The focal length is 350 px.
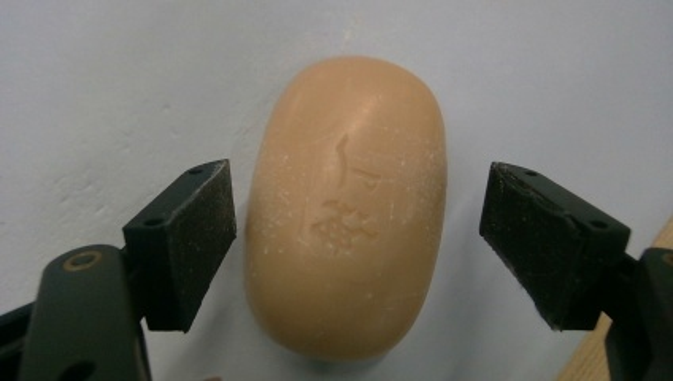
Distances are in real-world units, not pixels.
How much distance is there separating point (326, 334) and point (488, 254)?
6.6cm

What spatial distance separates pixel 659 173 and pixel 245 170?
0.156m

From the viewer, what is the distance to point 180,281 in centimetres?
7.2

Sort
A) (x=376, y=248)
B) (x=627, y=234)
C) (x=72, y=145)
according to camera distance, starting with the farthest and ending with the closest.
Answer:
(x=72, y=145), (x=376, y=248), (x=627, y=234)

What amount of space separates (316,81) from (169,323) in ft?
0.233

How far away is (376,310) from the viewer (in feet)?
0.318

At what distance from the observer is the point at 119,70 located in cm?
12.3

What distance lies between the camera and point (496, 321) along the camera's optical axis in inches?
4.76

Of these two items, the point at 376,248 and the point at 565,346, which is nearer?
the point at 376,248

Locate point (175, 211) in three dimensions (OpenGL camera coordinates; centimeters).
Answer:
(-3.4, -0.4, -7.1)

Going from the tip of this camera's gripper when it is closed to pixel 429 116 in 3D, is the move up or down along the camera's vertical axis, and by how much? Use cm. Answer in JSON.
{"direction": "up", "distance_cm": 1.8}

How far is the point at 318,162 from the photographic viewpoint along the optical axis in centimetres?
9.8

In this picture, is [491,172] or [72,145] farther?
[72,145]

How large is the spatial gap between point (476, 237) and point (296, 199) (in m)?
0.069

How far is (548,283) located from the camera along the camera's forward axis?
0.253 ft

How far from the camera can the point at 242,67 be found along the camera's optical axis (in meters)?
0.125

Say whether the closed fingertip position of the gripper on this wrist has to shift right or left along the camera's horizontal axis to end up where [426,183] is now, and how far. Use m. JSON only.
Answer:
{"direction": "right", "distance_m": 0.021}

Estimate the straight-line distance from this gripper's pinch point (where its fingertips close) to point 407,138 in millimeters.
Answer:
20

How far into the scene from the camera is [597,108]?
0.132 meters

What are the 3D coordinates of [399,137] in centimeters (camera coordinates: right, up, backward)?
(1.8, 1.5, -10.0)

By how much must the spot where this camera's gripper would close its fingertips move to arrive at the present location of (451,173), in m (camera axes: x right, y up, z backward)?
(0.037, 0.002, -0.018)

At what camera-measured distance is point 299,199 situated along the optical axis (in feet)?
0.320

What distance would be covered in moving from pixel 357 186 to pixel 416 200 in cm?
1.8

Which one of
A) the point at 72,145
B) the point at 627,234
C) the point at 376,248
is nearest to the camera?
the point at 627,234

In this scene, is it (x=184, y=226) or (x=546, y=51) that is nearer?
(x=184, y=226)

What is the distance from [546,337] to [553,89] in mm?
92

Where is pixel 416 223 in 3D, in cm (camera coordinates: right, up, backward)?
(2.3, -0.9, -9.9)
